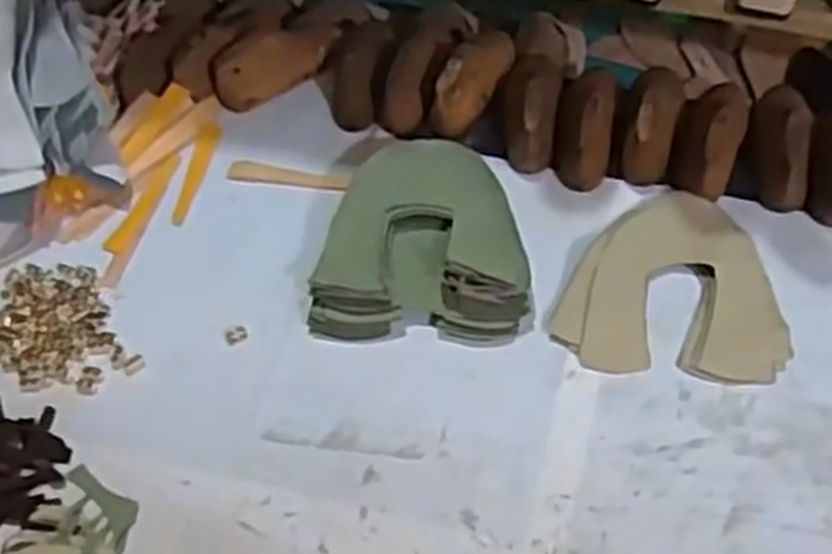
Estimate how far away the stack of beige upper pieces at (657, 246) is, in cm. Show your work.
Edge pixels: (547, 329), (789, 330)
Actual size ≈ 19.2 cm
Apparent size = √((789 − 547)² + (330 − 329)²) = 242 px
Focal length ≈ 980 px
Depth = focal length × actual size ÷ apparent size = 980 × 19.2 ÷ 242 = 77.8 cm
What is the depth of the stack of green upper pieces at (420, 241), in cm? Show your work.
Edge pixels: (309, 280), (532, 281)
Actual size ≈ 18.1 cm
Apparent size = √((532 − 309)² + (281 − 280)²) = 223 px
Depth = focal length × actual size ÷ apparent size = 980 × 18.1 ÷ 223 = 79.5 cm
